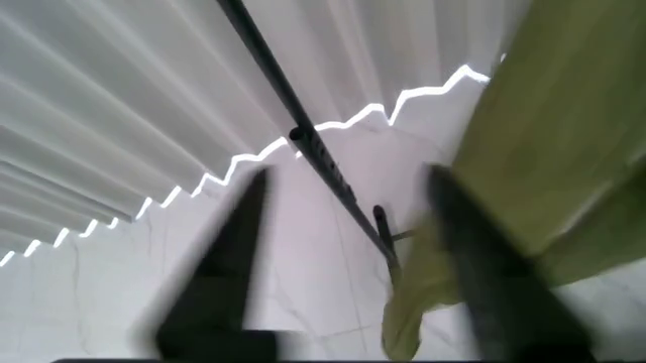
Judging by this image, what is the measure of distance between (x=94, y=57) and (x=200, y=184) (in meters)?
0.69

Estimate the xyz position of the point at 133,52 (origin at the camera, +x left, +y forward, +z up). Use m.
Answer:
(0.554, 0.964, 0.381)

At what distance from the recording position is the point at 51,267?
1.61 meters

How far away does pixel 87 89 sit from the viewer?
1.02m

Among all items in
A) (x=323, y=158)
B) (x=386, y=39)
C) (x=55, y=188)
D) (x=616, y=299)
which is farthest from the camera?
(x=55, y=188)

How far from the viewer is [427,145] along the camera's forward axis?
48.07 inches

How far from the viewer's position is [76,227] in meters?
1.60

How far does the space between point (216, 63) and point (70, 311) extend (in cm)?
129.5

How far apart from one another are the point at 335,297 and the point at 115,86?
983mm

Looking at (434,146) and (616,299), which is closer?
(616,299)

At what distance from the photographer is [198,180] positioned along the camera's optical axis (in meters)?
1.51

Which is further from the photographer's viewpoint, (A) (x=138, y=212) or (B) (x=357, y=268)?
(A) (x=138, y=212)

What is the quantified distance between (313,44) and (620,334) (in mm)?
1160

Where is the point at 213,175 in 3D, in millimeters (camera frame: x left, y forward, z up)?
(489, 1494, 26)

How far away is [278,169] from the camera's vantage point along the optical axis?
1.42 metres

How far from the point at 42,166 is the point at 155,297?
26.35 inches

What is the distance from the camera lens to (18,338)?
4.807ft

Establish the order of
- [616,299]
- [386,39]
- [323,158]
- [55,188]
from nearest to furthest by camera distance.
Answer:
[323,158] < [616,299] < [386,39] < [55,188]

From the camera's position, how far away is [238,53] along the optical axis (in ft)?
3.39

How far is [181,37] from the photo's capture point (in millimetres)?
945

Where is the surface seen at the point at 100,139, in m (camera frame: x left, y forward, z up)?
(0.810, 1.197, 0.155)

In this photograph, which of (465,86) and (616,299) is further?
(465,86)

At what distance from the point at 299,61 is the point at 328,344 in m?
0.93
